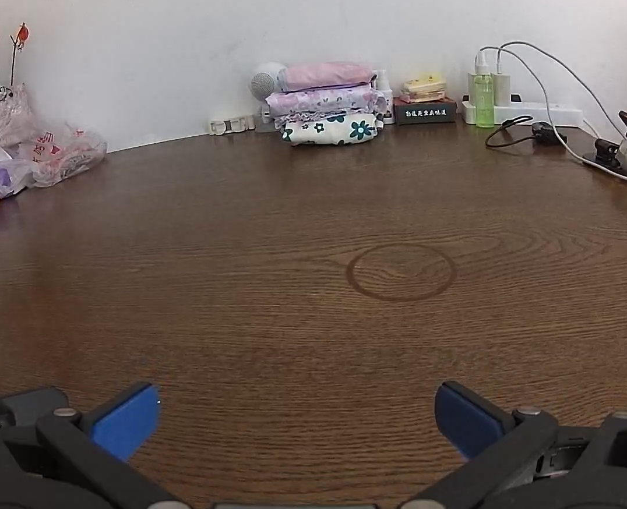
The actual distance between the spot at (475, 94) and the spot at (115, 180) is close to 607 mm.
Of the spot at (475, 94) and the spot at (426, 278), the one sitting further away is the spot at (475, 94).
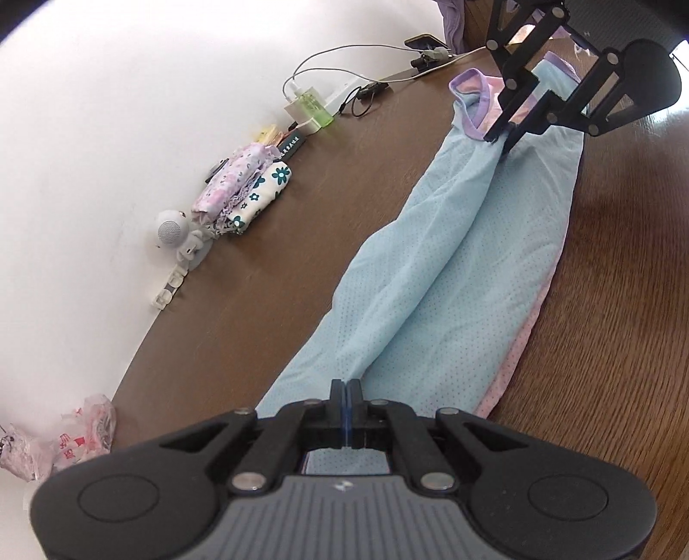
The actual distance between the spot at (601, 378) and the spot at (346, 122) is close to 577 mm.
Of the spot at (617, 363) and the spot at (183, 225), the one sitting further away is the spot at (183, 225).
